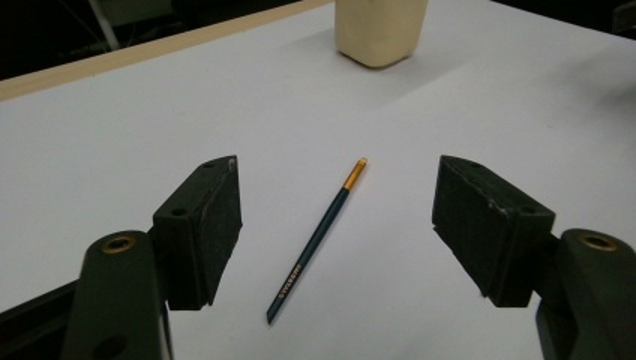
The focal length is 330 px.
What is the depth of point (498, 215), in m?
0.077
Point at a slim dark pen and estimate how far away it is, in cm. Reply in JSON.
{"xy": [341, 198], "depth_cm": 24.4}
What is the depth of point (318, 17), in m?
0.497
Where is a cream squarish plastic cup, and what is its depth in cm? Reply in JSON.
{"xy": [378, 24], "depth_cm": 34.4}
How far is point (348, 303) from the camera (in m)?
0.194
